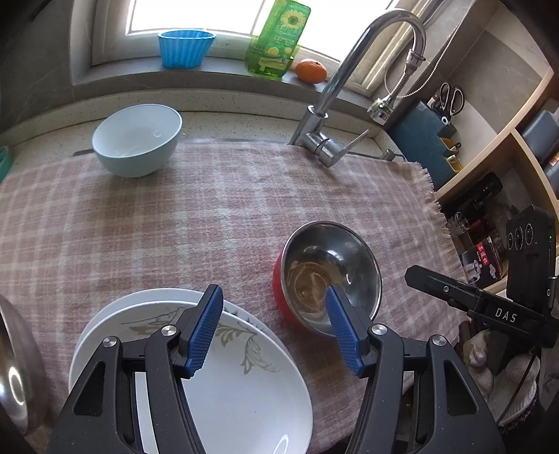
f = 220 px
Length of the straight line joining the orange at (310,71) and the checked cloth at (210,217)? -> 40.2 cm
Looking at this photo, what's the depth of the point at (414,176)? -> 46.0 cm
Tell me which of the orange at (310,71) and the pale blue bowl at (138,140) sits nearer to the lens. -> the pale blue bowl
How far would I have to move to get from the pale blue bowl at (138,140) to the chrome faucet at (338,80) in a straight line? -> 28.1 cm
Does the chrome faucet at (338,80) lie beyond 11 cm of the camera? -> yes
